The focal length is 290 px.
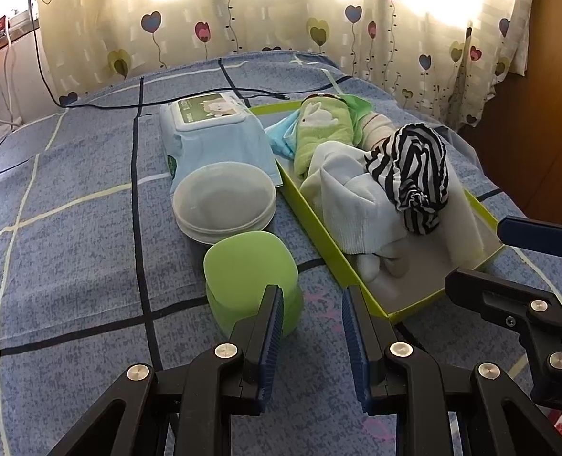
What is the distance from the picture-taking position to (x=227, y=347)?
82 mm

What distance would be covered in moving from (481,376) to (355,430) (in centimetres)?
11.5

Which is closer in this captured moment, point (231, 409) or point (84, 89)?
point (231, 409)

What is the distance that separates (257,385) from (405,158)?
0.623ft

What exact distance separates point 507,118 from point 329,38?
666 mm

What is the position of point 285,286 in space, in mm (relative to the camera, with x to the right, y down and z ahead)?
(2, 30, 145)

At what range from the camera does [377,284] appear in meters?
0.209

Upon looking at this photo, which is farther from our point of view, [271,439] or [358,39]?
[358,39]

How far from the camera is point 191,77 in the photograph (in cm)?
48.7

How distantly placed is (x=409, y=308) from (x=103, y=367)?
0.211 metres

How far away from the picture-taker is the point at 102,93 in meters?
0.459

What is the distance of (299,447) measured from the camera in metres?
0.135

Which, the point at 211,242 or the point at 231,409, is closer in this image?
the point at 231,409

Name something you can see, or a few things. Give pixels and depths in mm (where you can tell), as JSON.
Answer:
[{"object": "black cable", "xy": [159, 102]}, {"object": "shallow lime-green box", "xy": [312, 229], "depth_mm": 224}, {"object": "green rabbit-print cloth", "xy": [324, 129], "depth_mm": 284}, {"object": "clear-lidded jar", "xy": [224, 201]}, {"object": "black-and-white striped cloth", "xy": [417, 177], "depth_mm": 198}, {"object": "green lidded jar", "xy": [250, 277], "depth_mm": 149}]

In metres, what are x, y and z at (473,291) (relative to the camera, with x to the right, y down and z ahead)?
(0.083, 0.029, 0.105)

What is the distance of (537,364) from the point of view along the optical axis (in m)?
0.057

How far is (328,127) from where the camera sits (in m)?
0.284

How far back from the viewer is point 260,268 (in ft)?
0.499
